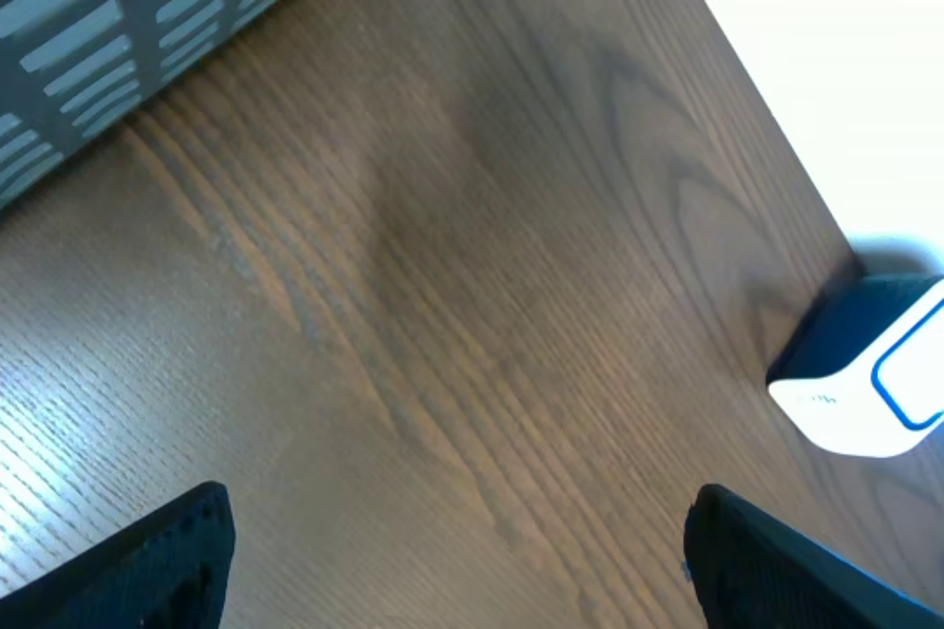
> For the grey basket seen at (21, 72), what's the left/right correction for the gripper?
The lateral move that lines the hand up with the grey basket seen at (21, 72) is 9.9 cm left.
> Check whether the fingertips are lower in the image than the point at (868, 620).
No.
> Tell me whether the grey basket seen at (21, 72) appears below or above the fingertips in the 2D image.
In the 2D image, the grey basket seen at (21, 72) is above the fingertips.
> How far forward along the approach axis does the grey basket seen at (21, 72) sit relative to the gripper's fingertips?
The fingertips would come level with the grey basket seen at (21, 72) after a forward move of 7.0 cm.
